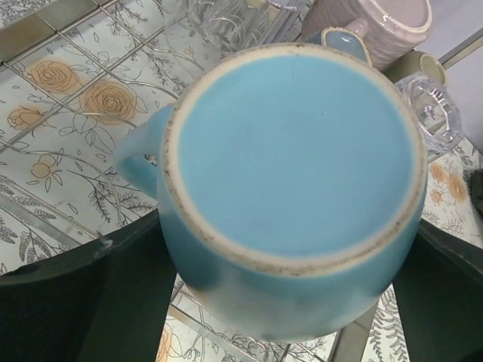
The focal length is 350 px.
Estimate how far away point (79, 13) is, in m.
0.231
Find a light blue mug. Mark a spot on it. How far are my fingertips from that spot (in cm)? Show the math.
Where the fingertips would meet: at (281, 210), depth ≈ 14.9 cm
Light blue mug: at (287, 184), depth ≈ 7.1 cm
Ahead = object depth - fingertip depth = 7.1 - 14.9 = -7.8 cm
Right of the fingertips ≈ 0.3 cm
Down from the fingertips ≈ -1.5 cm
Distance = √(ahead² + right² + down²) = √((-7.8)² + 0.3² + (-1.5)²) = 7.9 cm
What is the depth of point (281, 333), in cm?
9.5
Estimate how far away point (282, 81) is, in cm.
8.0
